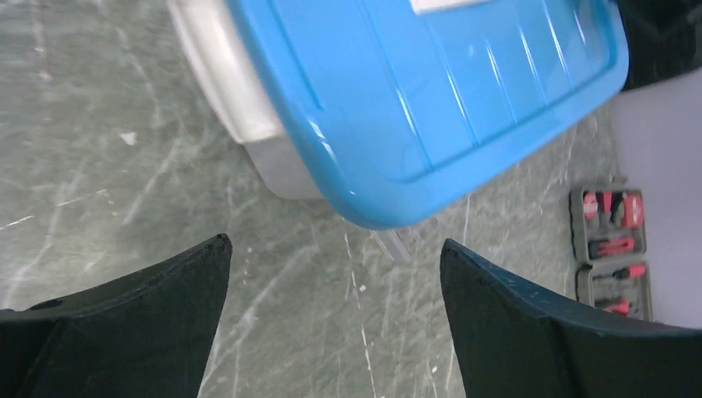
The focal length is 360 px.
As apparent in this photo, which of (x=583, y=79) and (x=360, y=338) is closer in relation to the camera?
(x=583, y=79)

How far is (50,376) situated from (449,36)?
232 millimetres

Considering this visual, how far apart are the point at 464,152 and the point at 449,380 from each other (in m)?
0.33

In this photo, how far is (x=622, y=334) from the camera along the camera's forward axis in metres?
0.05

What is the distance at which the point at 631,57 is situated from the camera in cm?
61.6

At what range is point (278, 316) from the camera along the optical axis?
337 millimetres

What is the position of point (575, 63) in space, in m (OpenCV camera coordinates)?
(0.181, -0.111, 0.284)

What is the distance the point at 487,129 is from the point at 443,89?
0.04m

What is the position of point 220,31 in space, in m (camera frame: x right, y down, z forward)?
(-0.062, -0.081, 0.170)

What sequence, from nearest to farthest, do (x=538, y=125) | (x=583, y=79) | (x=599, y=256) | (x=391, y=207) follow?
(x=391, y=207)
(x=538, y=125)
(x=583, y=79)
(x=599, y=256)

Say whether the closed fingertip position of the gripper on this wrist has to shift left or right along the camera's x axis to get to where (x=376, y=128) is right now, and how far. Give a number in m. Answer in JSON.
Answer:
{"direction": "right", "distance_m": 0.020}

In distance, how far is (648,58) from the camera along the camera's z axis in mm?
598

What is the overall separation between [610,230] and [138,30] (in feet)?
2.38

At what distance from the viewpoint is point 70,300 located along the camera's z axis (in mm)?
84

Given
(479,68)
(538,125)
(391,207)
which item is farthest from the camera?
(538,125)

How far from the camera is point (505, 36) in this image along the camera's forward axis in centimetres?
24.4

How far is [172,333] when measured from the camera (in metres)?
0.10

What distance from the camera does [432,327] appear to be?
0.42 m

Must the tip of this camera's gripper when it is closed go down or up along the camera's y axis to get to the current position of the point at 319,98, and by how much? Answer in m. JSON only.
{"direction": "up", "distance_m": 0.067}

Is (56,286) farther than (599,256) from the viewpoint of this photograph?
No

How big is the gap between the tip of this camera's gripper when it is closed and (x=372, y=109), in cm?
7.6

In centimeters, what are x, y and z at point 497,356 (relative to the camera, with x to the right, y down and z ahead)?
(3.8, 4.0, 9.1)

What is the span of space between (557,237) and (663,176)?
0.29 metres

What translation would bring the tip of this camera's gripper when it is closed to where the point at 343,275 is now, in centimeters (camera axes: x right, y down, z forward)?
(-0.1, 6.0, 22.4)

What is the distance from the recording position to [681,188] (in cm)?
63.8

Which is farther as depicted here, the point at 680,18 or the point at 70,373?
the point at 680,18

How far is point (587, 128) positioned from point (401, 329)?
504mm
